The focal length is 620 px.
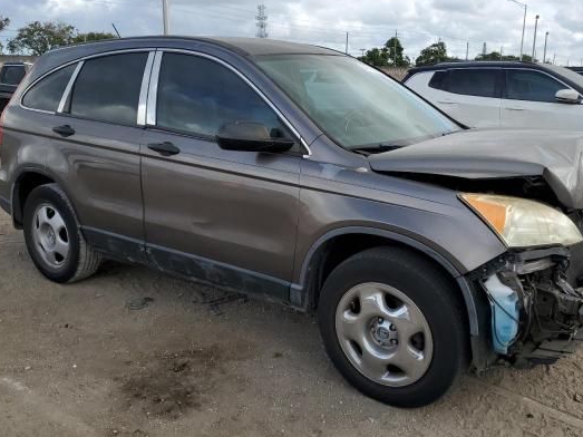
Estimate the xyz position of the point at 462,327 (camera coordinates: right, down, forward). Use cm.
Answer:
(79, 50, 284)

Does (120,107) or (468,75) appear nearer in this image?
(120,107)

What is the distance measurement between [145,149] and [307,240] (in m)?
1.34

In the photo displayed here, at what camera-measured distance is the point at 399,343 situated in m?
3.02

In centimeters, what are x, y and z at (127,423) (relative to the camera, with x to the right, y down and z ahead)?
(-82, 102, 311)

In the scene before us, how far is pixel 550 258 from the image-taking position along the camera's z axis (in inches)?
117

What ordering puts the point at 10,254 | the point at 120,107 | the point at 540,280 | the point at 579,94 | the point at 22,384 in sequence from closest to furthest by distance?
the point at 540,280, the point at 22,384, the point at 120,107, the point at 10,254, the point at 579,94

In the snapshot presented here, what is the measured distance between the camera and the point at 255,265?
3.58 metres

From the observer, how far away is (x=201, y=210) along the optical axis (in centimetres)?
373

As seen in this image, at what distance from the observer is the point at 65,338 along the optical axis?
4.08 m

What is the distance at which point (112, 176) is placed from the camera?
13.8 feet

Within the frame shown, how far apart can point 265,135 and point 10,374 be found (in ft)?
6.68

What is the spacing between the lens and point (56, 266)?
4.89 meters

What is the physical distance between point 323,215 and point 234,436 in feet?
3.84

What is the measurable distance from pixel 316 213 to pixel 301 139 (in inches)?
16.3

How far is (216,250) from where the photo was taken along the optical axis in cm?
373

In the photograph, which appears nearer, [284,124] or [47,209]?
[284,124]

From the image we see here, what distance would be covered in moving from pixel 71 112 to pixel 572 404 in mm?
3796

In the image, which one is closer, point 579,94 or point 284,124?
point 284,124

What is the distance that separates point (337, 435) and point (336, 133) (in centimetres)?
157

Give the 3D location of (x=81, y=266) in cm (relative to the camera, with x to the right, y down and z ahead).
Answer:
(-160, 37, 476)

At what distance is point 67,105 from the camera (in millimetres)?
4616

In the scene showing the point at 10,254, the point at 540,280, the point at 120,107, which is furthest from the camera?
the point at 10,254
